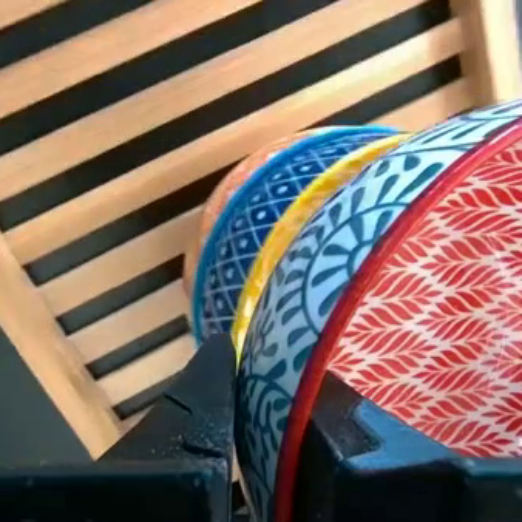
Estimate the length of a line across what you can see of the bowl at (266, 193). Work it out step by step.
True span ≈ 7.5 cm
Edges: (191, 310), (345, 127)
Span in pixels = √((345 − 191)² + (310 − 127)²) = 239 px
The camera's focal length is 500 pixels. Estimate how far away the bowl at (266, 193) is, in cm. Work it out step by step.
Depth = focal length × true span / span in pixels = 500 × 7.5 / 239 = 15.7 cm
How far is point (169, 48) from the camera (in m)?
0.196
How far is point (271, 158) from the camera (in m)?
0.160
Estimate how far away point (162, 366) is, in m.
0.236
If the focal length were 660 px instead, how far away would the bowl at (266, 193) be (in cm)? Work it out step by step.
Depth = focal length × true span / span in pixels = 660 × 7.5 / 239 = 20.7 cm
